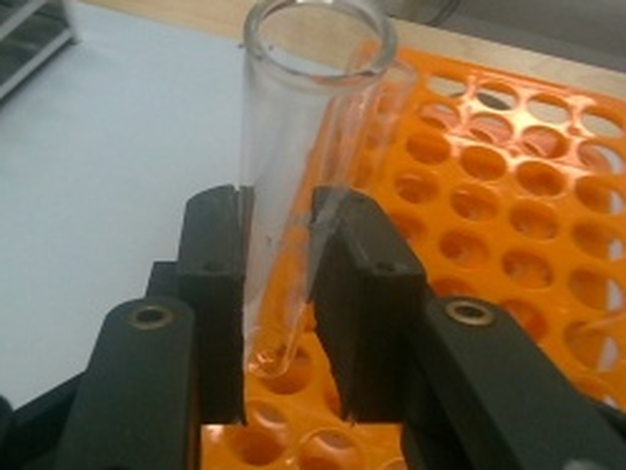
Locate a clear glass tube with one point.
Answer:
(307, 126)

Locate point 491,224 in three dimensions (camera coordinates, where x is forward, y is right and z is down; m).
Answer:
(0.214, 0.065, -0.004)

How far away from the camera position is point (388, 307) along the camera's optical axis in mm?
79

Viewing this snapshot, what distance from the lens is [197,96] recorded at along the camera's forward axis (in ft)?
1.029

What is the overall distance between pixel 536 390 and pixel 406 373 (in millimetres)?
23

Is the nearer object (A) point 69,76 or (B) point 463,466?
(B) point 463,466

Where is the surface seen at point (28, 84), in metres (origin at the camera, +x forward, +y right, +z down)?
(0.307, -0.169, -0.090)

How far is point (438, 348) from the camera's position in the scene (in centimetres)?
7.1

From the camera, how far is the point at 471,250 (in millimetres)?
207

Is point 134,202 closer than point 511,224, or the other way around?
point 511,224

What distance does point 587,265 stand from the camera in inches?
8.13

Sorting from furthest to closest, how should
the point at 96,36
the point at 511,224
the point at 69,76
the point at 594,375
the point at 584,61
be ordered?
the point at 584,61 > the point at 96,36 > the point at 69,76 > the point at 511,224 > the point at 594,375

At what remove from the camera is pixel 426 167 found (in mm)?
228

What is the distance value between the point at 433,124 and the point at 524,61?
18.1 centimetres

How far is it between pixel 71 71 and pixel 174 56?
6.4 centimetres

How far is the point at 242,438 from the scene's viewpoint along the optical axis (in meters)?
0.157

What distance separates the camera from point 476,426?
60mm

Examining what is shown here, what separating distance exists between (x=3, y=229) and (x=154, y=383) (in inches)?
9.01
